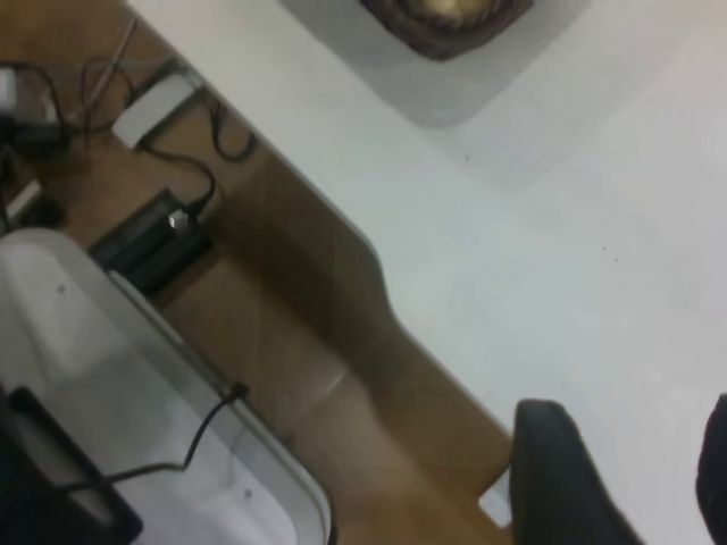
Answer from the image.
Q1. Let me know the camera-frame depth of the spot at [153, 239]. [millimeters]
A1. Depth: 1310 millimeters.

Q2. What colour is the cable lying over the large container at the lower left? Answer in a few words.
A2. It is black

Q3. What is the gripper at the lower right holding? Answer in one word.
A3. Nothing

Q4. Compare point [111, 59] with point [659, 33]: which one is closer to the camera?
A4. Closer: point [659, 33]

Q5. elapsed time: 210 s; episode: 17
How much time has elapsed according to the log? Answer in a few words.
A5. 210 seconds

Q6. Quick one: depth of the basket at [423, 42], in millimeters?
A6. Roughly 386 millimeters from the viewpoint.

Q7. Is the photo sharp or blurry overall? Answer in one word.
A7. Blurry

